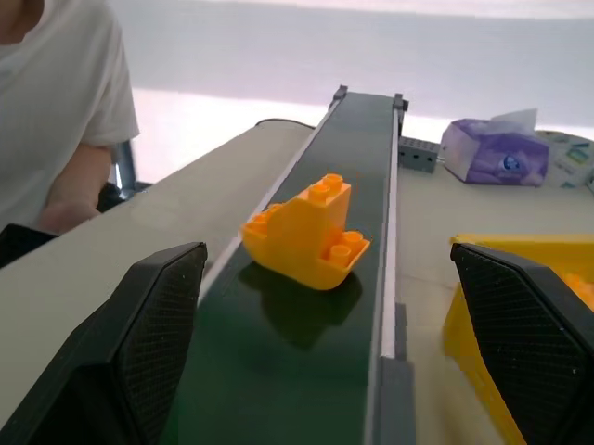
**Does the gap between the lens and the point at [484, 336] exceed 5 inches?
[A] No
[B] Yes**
[A] No

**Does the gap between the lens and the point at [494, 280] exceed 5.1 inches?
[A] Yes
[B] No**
[B] No

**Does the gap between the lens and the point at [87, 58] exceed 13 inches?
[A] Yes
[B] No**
[A] Yes

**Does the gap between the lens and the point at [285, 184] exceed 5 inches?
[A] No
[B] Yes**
[B] Yes

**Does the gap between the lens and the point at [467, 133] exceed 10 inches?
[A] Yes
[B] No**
[A] Yes

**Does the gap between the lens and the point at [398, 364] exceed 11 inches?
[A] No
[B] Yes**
[A] No

